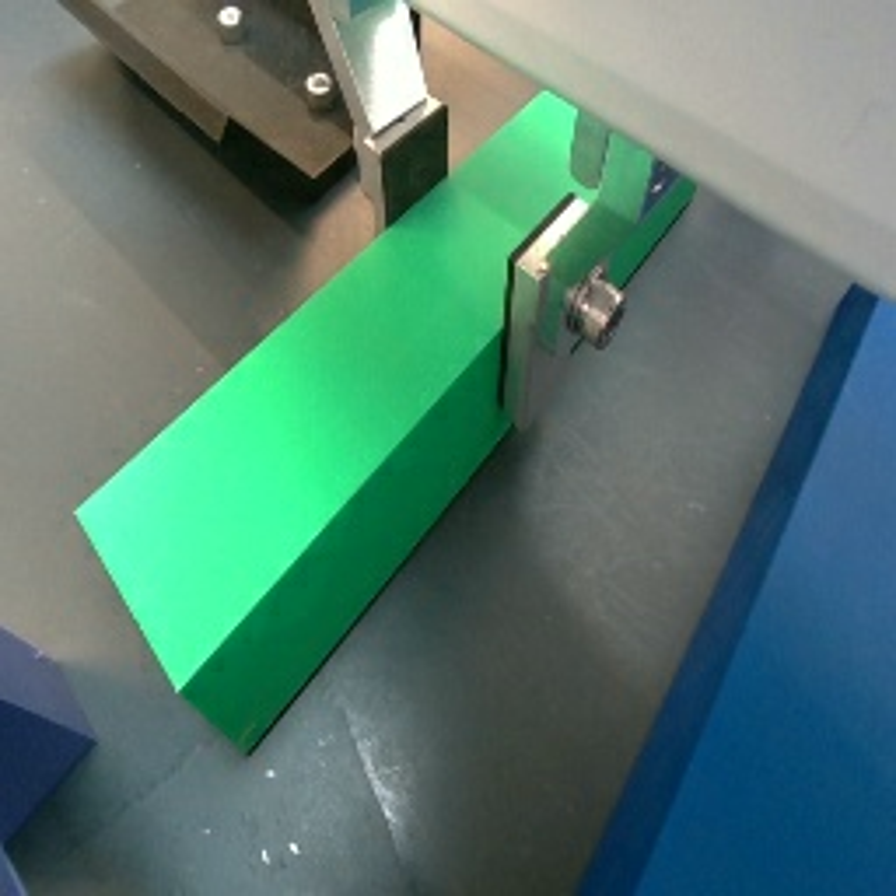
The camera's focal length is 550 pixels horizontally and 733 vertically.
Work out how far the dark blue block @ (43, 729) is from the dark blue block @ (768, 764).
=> 5.2 inches
